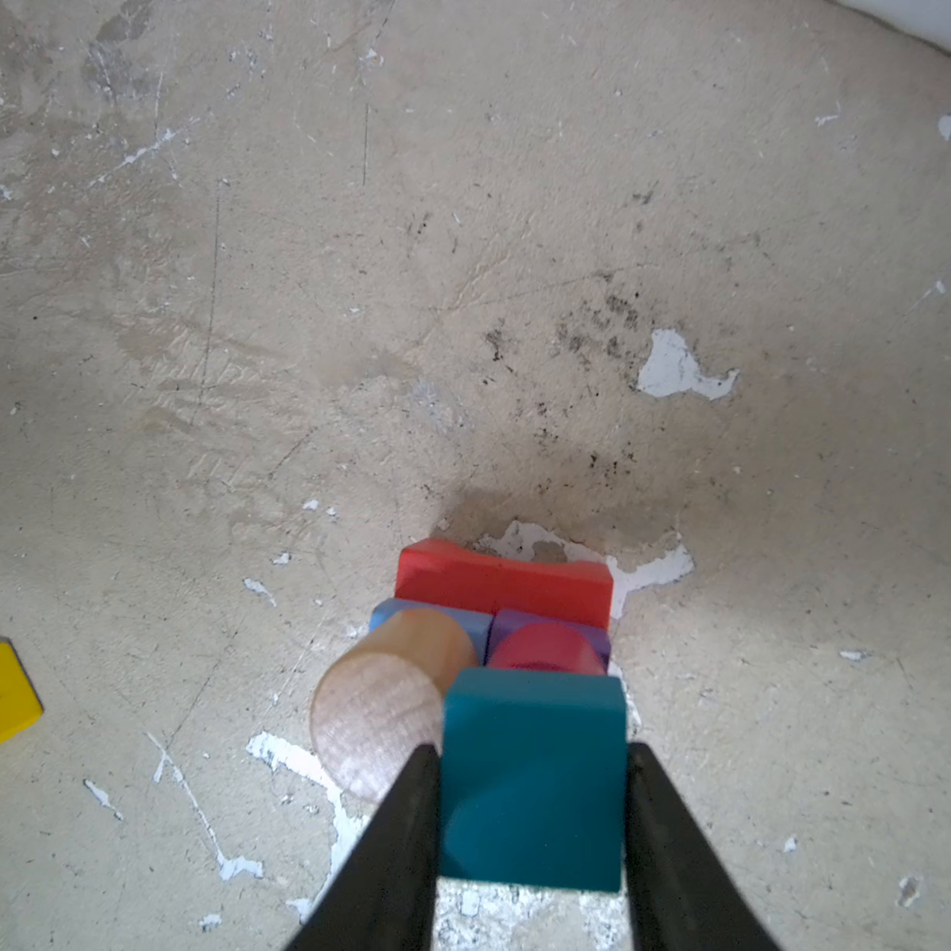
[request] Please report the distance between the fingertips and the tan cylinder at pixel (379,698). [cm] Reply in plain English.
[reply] Around 3.0 cm, I'd say.
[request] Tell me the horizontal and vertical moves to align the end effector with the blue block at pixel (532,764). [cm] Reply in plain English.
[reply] Translate 0.2 cm right and 1.0 cm up.
